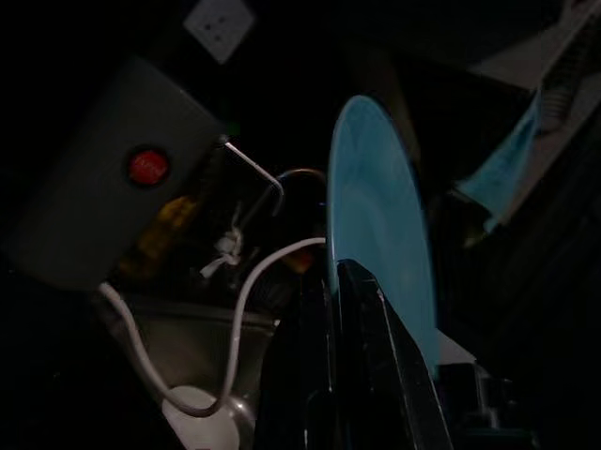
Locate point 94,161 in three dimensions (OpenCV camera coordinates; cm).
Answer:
(-19.4, -5.7, 34.4)

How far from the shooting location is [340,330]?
0.085 metres

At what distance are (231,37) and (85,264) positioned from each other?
1.152 feet

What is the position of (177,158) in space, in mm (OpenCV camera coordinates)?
(-129, -66, 380)

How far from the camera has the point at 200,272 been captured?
0.636 m

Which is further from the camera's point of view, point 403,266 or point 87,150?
point 87,150

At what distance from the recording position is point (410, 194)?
23.4cm

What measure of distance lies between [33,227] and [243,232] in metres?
0.341

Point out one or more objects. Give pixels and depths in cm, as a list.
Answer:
- plate (376,235): 21.2 cm

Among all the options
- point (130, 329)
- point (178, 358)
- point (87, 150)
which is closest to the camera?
point (87, 150)

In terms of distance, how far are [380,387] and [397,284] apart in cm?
16.6

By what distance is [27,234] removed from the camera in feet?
1.118

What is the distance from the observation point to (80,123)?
1.134 feet

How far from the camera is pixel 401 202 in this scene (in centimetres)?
23.0

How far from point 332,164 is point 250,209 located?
1.707 feet

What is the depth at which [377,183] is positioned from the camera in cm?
20.9

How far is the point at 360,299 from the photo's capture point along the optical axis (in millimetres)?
82

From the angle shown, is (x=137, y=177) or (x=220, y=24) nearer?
(x=137, y=177)
